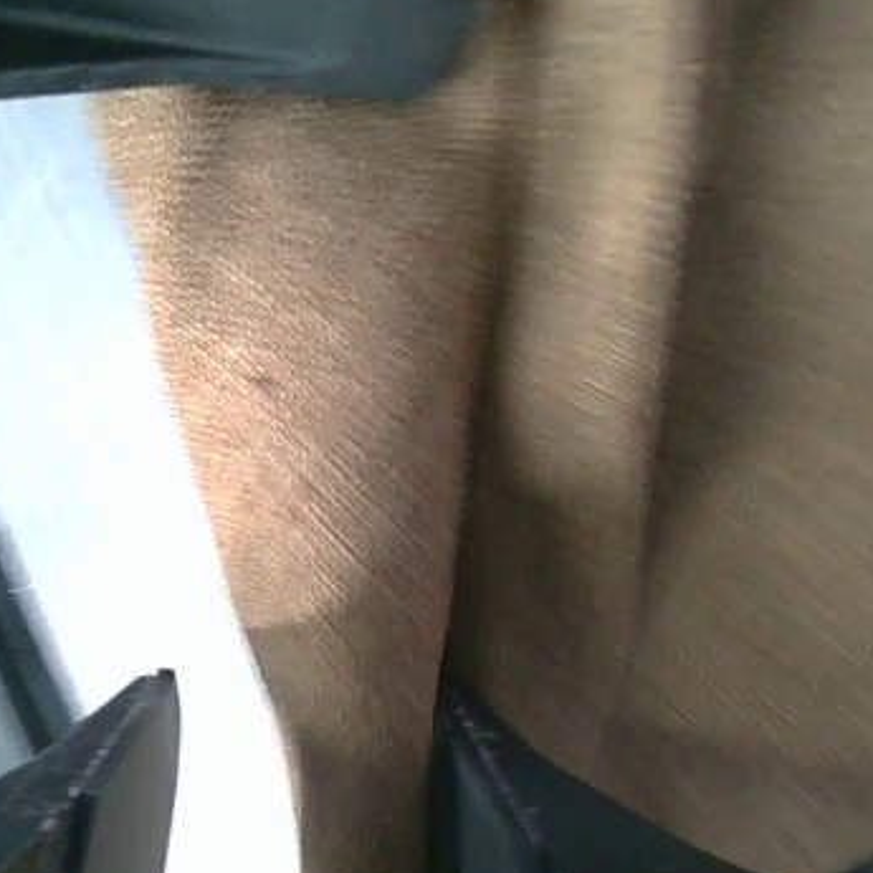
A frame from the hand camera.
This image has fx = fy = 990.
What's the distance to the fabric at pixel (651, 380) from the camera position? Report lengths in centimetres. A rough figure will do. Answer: 11
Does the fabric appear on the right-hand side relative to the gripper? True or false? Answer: true
